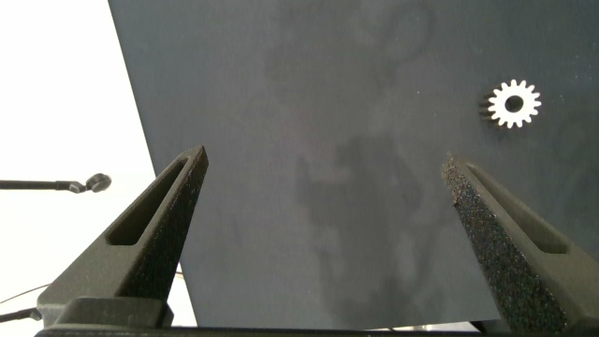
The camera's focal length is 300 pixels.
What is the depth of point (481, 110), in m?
0.30
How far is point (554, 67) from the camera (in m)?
0.28
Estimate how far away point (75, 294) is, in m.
0.06
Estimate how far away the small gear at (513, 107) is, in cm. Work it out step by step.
Physical size ≈ 3.7 cm
Opposite edges: (512, 125), (516, 83)
Apparent size = sqrt((516 - 512)^2 + (125 - 83)^2) = 42 px
Distance = focal length * physical size / apparent size = 300 * 3.7 / 42 = 26.4 cm
